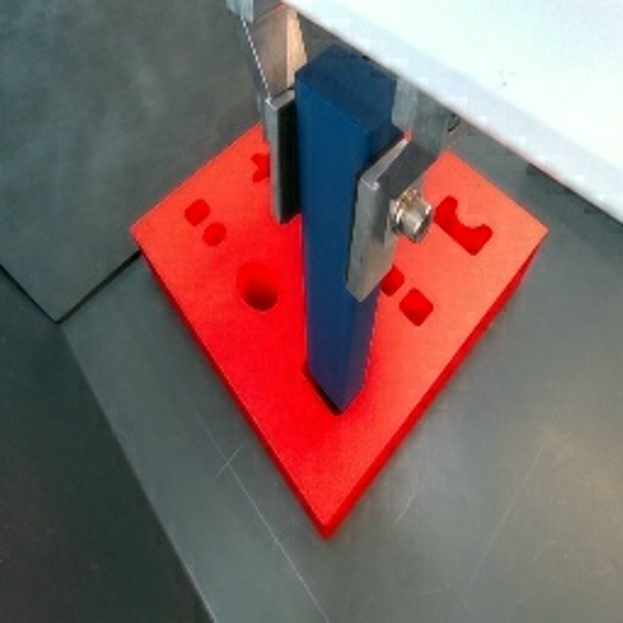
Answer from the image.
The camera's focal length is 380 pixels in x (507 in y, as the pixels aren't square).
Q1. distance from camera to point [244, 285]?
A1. 12 inches

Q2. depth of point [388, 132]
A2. 5 inches

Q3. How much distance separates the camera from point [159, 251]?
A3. 12 inches

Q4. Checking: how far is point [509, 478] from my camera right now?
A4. 10 inches

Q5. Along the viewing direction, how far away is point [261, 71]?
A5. 5 inches

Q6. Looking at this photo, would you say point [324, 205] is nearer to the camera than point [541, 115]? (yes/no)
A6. No

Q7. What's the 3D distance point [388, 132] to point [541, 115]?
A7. 2 inches

